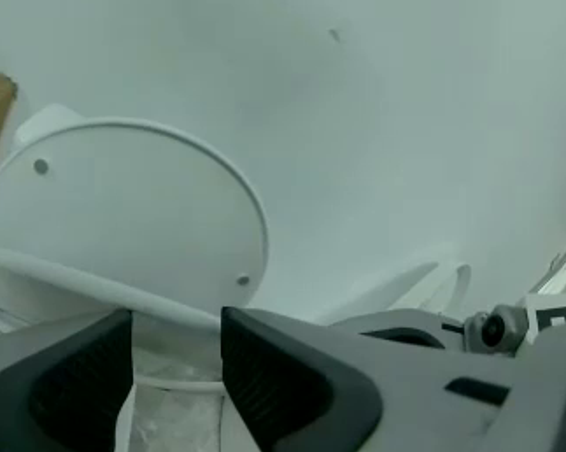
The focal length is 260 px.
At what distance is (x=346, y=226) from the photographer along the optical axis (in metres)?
0.687

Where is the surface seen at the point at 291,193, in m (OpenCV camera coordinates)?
(0.019, -0.067, 0.571)

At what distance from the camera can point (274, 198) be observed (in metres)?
0.565

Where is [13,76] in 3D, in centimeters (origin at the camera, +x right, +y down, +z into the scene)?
(-43.1, -24.9, 24.0)

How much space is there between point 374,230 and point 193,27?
625mm

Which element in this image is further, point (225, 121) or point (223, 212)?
point (225, 121)

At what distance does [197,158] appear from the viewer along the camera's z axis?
9.40 inches

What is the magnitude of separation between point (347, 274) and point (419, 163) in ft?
1.162

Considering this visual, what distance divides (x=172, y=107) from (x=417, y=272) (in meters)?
0.909

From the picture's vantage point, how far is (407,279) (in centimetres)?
94.2

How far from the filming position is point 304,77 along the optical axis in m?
0.430

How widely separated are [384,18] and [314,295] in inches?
27.96

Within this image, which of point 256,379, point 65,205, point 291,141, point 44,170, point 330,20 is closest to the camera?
point 256,379

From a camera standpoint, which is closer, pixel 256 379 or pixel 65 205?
pixel 256 379

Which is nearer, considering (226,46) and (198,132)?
(226,46)

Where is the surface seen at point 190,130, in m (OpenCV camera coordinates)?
(-0.153, -0.165, 0.418)

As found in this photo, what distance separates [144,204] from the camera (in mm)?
244

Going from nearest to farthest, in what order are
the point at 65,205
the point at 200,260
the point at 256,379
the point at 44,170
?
the point at 256,379, the point at 44,170, the point at 65,205, the point at 200,260

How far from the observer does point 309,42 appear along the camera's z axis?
39.5cm

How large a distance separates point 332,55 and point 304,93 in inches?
3.27

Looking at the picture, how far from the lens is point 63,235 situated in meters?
0.227

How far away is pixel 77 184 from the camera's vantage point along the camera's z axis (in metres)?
0.202

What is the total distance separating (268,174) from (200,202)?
27.6 centimetres
